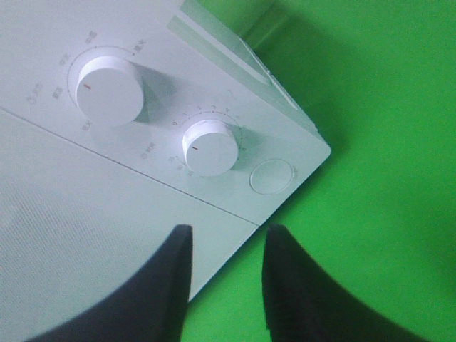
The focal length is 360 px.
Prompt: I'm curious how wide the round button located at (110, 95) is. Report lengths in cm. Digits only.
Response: 3.6

